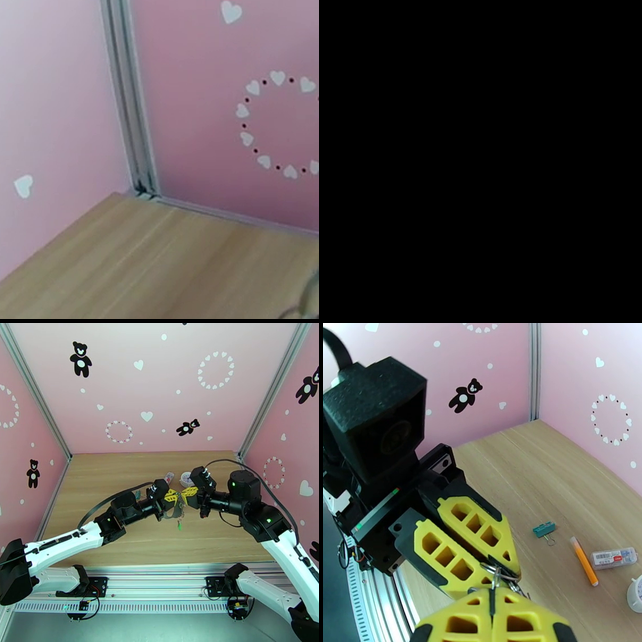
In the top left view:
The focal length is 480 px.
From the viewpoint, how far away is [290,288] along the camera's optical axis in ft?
1.842

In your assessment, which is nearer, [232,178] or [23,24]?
[23,24]

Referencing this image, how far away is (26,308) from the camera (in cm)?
61.9

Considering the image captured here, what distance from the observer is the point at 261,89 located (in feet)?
2.286

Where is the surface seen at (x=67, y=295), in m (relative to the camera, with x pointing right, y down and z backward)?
(-0.134, 0.185, -0.631)

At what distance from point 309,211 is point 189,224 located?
192 mm

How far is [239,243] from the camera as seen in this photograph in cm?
66.9

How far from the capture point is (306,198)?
0.725 metres

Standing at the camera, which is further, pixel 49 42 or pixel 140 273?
pixel 49 42

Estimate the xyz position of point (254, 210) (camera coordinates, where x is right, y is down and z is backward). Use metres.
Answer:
(0.162, 0.087, -0.802)

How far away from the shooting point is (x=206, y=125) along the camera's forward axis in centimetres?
79.1

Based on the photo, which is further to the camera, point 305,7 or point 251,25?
point 251,25

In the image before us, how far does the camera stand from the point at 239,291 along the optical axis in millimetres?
579

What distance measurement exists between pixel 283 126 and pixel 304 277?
0.779ft

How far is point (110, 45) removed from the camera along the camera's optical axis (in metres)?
0.816

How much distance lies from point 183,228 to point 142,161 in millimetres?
207

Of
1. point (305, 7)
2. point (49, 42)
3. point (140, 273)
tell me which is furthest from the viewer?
point (49, 42)

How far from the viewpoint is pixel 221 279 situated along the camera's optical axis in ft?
1.989

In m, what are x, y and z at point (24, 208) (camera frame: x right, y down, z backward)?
(-0.217, 0.076, -0.724)

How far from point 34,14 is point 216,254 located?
44.7 cm

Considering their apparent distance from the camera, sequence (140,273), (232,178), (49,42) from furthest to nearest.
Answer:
(232,178)
(49,42)
(140,273)

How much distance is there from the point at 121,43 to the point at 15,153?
266mm

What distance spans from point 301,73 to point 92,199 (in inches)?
16.53
